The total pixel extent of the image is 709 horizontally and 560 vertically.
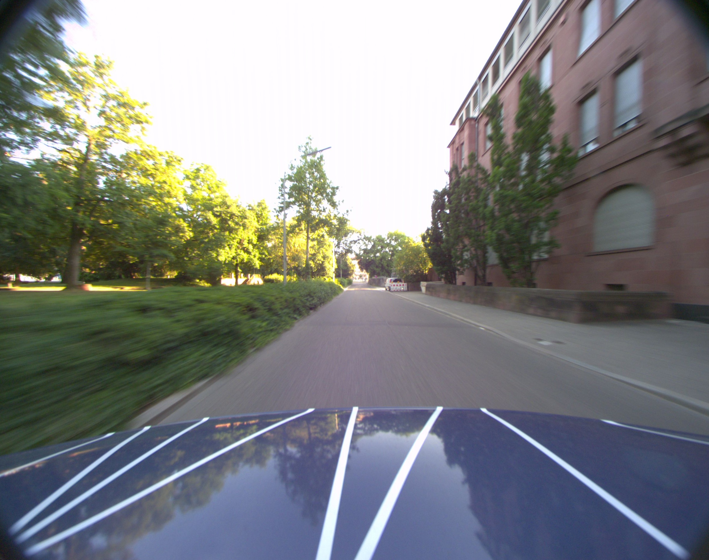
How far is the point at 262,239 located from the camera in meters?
37.2

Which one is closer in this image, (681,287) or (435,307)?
(681,287)

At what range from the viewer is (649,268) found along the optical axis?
8.34 metres

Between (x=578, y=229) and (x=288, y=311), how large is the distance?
13.0 metres

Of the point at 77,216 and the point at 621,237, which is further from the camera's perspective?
the point at 77,216

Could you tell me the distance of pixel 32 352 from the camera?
273 centimetres

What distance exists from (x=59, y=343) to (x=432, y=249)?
19.4 m

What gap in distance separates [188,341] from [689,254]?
13.4 metres

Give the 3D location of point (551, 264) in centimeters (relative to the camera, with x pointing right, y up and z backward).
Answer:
(987, 92, -1254)

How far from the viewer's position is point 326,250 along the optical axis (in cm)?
5071

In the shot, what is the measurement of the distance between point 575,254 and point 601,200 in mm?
2346

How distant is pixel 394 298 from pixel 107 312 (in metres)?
20.1

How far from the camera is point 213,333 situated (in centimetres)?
461

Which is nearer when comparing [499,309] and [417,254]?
[499,309]

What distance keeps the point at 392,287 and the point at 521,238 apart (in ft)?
76.8

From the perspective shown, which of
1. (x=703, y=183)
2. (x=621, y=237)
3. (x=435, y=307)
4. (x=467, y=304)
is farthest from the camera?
(x=467, y=304)

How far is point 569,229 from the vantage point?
11.6 metres

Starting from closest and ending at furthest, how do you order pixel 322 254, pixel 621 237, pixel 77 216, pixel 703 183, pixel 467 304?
pixel 703 183
pixel 621 237
pixel 467 304
pixel 77 216
pixel 322 254

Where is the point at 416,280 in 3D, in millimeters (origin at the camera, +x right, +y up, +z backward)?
(8909, 295, -36450)

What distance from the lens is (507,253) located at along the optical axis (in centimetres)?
1108

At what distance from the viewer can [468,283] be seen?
2201 cm

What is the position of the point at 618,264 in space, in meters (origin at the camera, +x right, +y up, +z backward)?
(9.87, 0.71, -9.38)

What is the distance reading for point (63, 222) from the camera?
70.0ft
